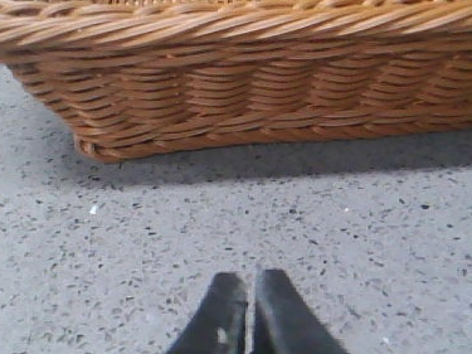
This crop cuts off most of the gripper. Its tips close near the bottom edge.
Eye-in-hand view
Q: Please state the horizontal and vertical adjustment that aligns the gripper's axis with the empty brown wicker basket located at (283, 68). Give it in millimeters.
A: Move 14 millimeters right and 32 millimeters up.
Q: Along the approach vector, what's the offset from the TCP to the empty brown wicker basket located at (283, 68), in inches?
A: Approximately 4.0 inches.
